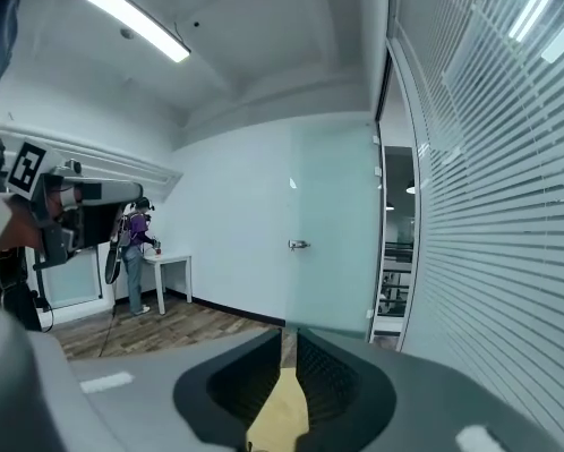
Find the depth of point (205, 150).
Point (205, 150) sits about 220.9 cm away.
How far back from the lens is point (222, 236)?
It's about 207.5 cm away.
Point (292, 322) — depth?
Roughly 172.0 cm from the viewpoint.
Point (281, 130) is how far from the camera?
Roughly 182.7 cm from the viewpoint.
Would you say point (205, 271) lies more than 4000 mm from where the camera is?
No
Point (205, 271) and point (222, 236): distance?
58.1 cm or so.
